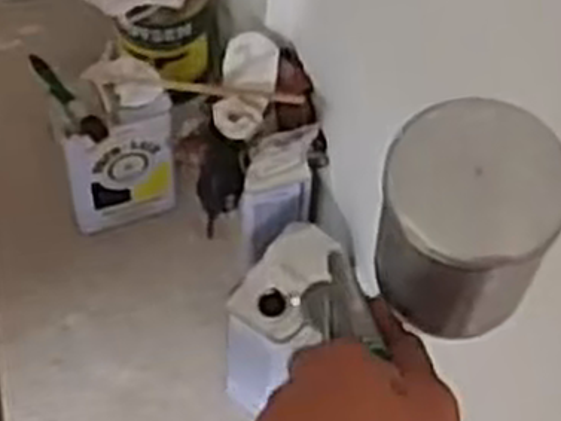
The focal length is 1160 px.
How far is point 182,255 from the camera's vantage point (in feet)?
6.567

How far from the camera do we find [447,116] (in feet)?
1.644

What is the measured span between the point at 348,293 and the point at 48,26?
169.7cm

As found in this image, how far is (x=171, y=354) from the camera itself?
173.7cm

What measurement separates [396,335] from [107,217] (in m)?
1.352

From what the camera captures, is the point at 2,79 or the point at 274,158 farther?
the point at 2,79

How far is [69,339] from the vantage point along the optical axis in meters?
1.851

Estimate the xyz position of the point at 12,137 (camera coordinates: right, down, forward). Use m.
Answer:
(-0.505, -0.137, 2.170)

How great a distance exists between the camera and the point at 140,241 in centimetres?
209.1

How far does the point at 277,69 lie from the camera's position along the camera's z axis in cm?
170.6

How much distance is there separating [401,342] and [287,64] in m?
1.203

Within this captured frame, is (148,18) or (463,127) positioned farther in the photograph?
(148,18)

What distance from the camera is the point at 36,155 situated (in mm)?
2172

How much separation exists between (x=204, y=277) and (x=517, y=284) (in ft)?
4.648

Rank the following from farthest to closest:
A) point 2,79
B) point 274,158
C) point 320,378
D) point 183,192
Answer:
point 2,79 → point 183,192 → point 274,158 → point 320,378

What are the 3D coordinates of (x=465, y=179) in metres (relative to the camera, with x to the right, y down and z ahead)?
(0.078, -0.013, 0.493)

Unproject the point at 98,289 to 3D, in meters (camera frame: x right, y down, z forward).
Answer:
(-0.311, 0.135, 1.976)

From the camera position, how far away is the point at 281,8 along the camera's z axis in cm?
168.1

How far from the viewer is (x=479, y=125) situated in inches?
19.53

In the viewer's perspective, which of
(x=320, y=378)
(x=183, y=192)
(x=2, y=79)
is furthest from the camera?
(x=2, y=79)

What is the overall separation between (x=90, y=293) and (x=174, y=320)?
0.220m

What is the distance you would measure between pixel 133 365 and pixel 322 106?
0.481m
